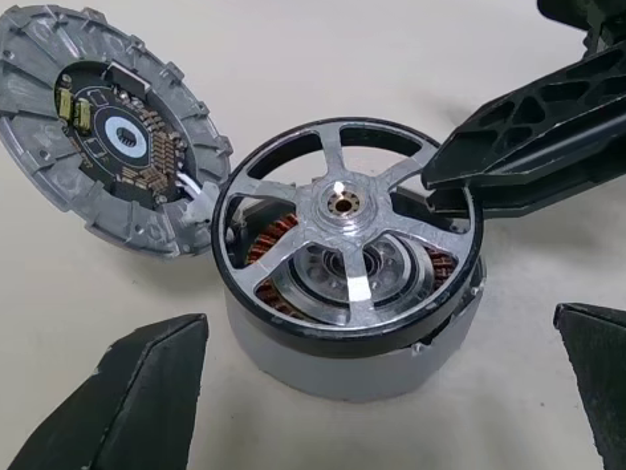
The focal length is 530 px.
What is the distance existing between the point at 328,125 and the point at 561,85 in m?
0.07

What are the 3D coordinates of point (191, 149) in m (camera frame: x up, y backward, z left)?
(0.030, -0.189, 0.043)

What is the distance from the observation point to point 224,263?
14.7 centimetres

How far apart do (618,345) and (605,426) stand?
15 millimetres

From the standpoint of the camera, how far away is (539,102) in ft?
0.47

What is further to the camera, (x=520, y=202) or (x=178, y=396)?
(x=520, y=202)

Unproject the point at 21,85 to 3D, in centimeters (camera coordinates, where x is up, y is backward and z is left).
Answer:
(4.0, -14.2, 7.7)

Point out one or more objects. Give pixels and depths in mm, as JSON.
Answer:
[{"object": "motor housing", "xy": [342, 361], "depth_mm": 152}, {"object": "spoked rotor", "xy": [349, 242], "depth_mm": 145}]

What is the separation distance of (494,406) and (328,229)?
8.3 centimetres

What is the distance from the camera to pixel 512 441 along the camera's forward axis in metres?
0.16

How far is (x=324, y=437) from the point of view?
6.20 inches

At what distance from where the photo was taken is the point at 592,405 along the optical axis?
90 millimetres

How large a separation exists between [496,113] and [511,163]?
0.063 ft

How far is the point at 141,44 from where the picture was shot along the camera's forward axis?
18.9cm

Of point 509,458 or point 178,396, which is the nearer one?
point 178,396

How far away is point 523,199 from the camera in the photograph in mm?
156

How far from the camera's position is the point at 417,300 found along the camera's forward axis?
144 mm

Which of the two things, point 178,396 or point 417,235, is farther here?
point 417,235
